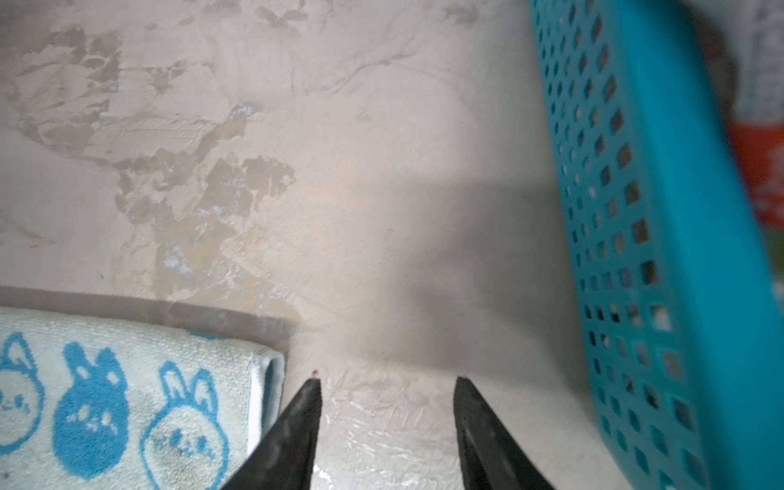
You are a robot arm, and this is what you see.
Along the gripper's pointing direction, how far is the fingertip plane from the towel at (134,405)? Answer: ~40 millimetres.
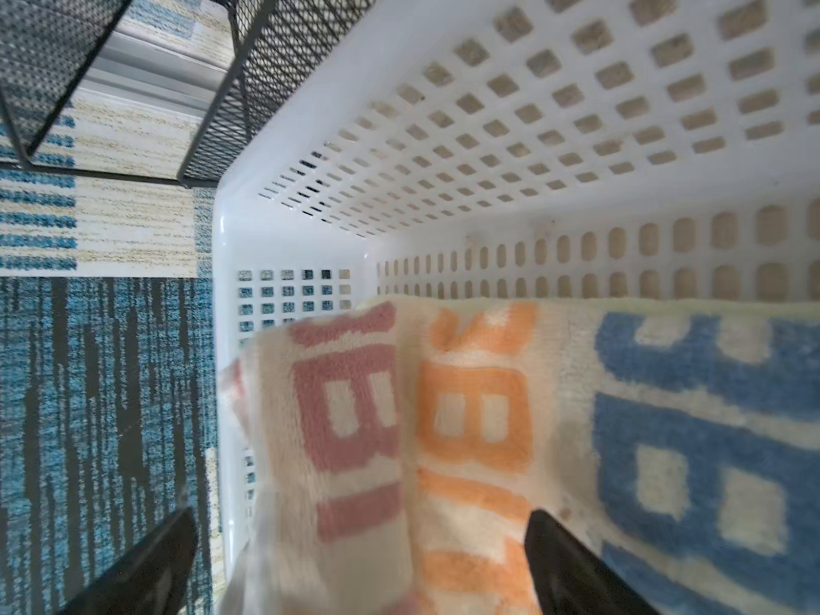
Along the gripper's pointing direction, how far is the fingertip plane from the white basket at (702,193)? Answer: ~50 millimetres.
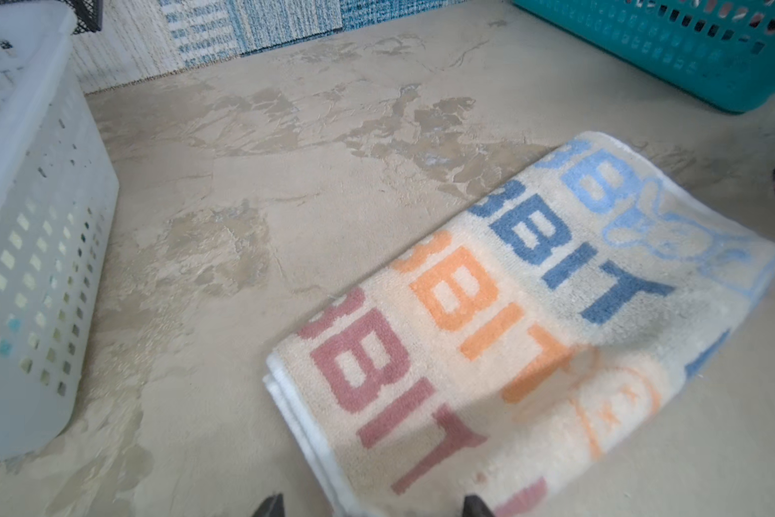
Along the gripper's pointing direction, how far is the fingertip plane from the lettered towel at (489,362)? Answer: ~74 millimetres.
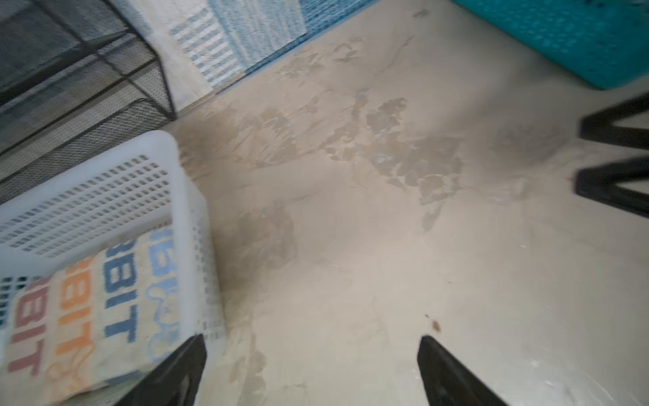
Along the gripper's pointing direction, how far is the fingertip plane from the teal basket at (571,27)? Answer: ~224 millimetres.
